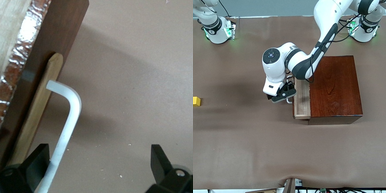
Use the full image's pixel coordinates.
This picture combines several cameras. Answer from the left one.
In the tool frame, the white handle seen at (68, 117) is offset from the fingertips by 21 mm to the left, 44 mm up and 36 mm back.
